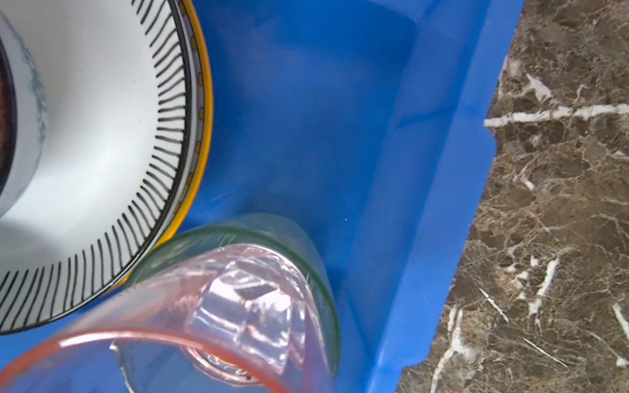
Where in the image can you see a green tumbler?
(265, 237)

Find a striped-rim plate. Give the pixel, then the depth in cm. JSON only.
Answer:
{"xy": [97, 123], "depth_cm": 18.7}

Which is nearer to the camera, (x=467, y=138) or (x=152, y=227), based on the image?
(x=467, y=138)

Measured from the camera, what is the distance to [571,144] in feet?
0.746

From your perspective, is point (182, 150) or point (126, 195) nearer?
point (182, 150)

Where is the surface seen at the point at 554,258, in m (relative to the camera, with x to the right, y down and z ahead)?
(0.161, 0.039, 0.233)

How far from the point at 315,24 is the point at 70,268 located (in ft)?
0.573

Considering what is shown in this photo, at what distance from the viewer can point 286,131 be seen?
219mm

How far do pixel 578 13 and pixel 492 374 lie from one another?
22.4 cm

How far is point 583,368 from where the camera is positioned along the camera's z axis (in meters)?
0.240

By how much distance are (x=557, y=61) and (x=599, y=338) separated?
0.179m

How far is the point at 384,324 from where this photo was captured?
0.137 meters

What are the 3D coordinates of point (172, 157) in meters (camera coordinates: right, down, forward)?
(-0.061, -0.015, 0.165)

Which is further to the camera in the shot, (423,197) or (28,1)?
(28,1)

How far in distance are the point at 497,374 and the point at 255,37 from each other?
25.7cm

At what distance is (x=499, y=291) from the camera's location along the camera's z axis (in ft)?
0.770

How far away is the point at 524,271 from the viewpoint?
0.234 meters

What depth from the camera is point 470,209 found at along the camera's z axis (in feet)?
0.433

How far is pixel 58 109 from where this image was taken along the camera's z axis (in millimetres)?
188
